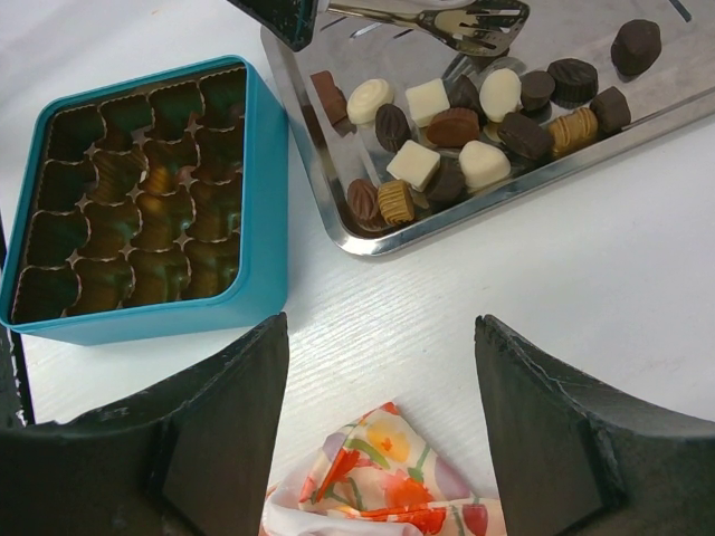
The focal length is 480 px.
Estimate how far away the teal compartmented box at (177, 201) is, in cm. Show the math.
Actual span ≈ 19.8 cm
Edges: (19, 201), (287, 201)
Span in pixels = 287 - 19 = 268 px
Distance = focal length * actual span / span in pixels = 480 * 19.8 / 268 = 35.5 cm
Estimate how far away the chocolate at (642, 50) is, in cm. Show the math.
Actual span ≈ 3.1 cm
Edges: (616, 37), (657, 58)
Span in pixels = sqrt((657 - 616)^2 + (58 - 37)^2) = 46 px
Distance = focal length * actual span / span in pixels = 480 * 3.1 / 46 = 32.3 cm
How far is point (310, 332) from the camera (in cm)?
32.3
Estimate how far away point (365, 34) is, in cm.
39.1
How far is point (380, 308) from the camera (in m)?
0.317
